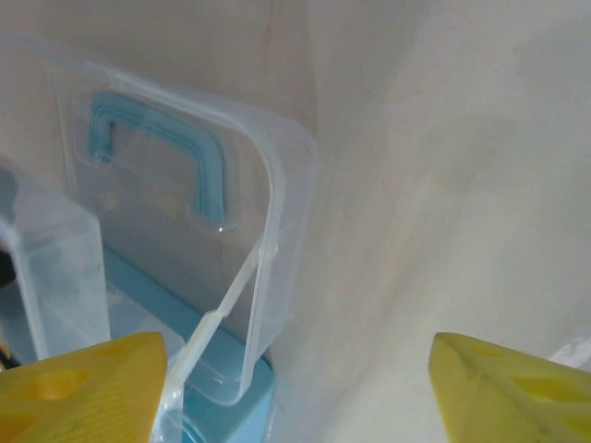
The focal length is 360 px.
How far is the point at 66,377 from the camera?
7.2 centimetres

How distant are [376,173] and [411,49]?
0.052m

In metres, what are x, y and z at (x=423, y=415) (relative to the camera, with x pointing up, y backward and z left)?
(-0.106, -0.196, -0.071)

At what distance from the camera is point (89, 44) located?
9.64 inches

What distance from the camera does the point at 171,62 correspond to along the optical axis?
8.23 inches

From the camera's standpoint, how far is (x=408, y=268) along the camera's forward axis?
171mm

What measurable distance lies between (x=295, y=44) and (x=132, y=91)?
0.128m

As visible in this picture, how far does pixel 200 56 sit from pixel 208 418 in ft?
0.661

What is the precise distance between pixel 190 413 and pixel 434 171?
0.594 feet

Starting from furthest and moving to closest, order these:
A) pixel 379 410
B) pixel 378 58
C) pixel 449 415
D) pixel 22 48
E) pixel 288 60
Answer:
pixel 22 48
pixel 379 410
pixel 288 60
pixel 378 58
pixel 449 415

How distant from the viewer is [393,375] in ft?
0.649

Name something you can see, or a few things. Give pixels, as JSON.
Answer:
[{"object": "clear lid", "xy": [277, 212]}]

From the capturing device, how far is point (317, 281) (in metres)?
0.205

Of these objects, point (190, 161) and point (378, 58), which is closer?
point (378, 58)

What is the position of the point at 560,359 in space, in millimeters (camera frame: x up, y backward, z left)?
(-57, -148, -110)

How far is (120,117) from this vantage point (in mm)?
252

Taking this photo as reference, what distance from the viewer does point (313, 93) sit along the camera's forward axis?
6.59 inches

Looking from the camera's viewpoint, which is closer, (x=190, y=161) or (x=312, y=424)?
(x=190, y=161)
